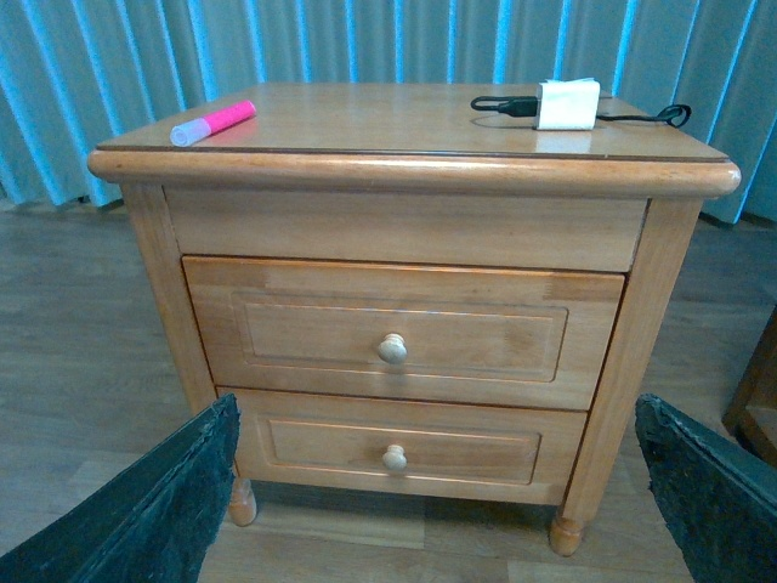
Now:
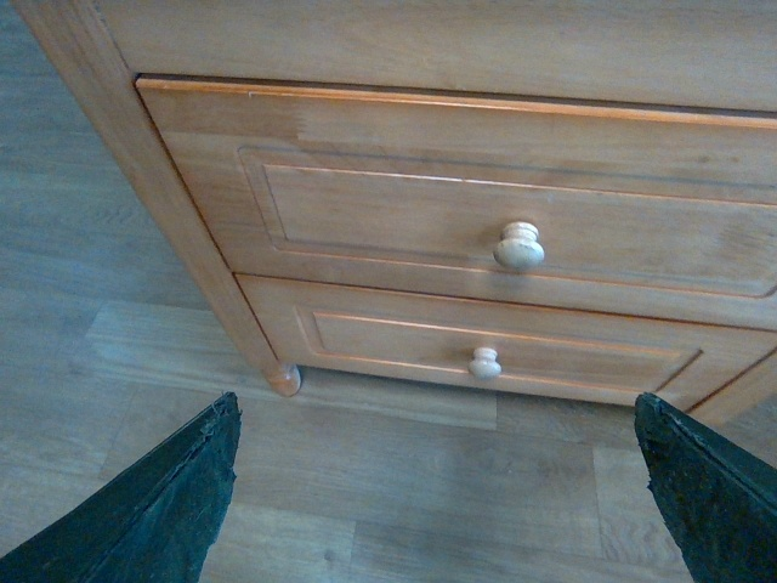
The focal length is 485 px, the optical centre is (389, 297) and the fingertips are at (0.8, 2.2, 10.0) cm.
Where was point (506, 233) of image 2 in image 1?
[383, 340]
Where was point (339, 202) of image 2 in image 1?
[287, 326]
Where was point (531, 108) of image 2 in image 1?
[381, 267]
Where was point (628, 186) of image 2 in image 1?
[444, 308]
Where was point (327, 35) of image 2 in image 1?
[282, 235]
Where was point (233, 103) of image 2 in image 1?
[232, 268]
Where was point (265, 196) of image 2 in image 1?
[243, 324]
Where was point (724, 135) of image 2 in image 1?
[478, 277]
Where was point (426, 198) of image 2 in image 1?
[337, 321]
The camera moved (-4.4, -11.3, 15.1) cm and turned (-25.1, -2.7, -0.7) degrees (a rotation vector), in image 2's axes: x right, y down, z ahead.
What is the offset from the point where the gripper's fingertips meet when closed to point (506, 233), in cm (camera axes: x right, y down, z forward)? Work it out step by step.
In image 1: (383, 340)
Lens distortion: small
Without the rotation = (383, 340) rotated by (25.1, 2.7, 0.7) degrees = (407, 120)
Parallax in y = 120 − 233 = -113 px
Pixels from centre = 120 − 297 = -177 px
Depth = (focal length × move down − pixels from centre × move ahead) ÷ parallax = (485 × (-11.3) − (-177) × 15.1) ÷ (-113) = (-5480.5 − (-2672.7)) ÷ (-113) = -2807.8 ÷ (-113) = 24.8 cm
Right of the camera = (x − centre x) × depth ÷ focal length = (506 − 389) × 24.8 ÷ 485 = 6.0 cm
Down from the camera = (y − centre y) × depth ÷ focal length = (233 − 297) × 24.8 ÷ 485 = -3.3 cm
From the fingertips = (right, down, depth) − fingertips = (6.0, -3.3, 24.8) − (0.8, 2.2, 10.0) = (5.2, -5.5, 14.8) cm
Between the fingers? no
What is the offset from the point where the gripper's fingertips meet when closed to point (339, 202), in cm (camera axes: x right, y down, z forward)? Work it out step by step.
In image 1: (287, 326)
Lens distortion: small
Without the rotation = (287, 326) rotated by (25.1, 2.7, 0.7) degrees = (305, 104)
Parallax in y = 104 − 202 = -98 px
Pixels from centre = 104 − 297 = -193 px
Depth = (focal length × move down − pixels from centre × move ahead) ÷ parallax = (485 × (-11.3) − (-193) × 15.1) ÷ (-98) = (-5480.5 − (-2914.3)) ÷ (-98) = -2566.2 ÷ (-98) = 26.2 cm
Right of the camera = (x − centre x) × depth ÷ focal length = (339 − 389) × 26.2 ÷ 485 = -2.7 cm
Down from the camera = (y − centre y) × depth ÷ focal length = (202 − 297) × 26.2 ÷ 485 = -5.1 cm
From the fingertips = (right, down, depth) − fingertips = (-2.7, -5.1, 26.2) − (0.8, 2.2, 10.0) = (-3.5, -7.3, 16.2) cm
Between the fingers? no
